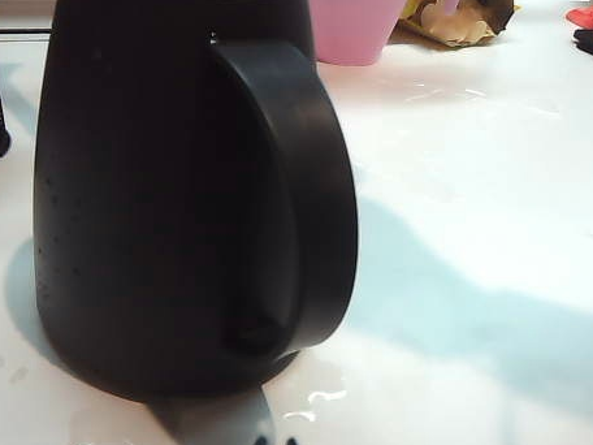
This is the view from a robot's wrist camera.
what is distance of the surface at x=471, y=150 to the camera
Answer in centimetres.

48.7

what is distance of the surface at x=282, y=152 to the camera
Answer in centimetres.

16.7

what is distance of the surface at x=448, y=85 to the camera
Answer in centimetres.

60.1

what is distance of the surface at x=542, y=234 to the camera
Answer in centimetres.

39.6

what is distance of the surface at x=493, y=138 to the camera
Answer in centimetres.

51.2

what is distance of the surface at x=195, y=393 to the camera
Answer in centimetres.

24.8

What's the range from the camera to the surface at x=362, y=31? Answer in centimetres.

59.4

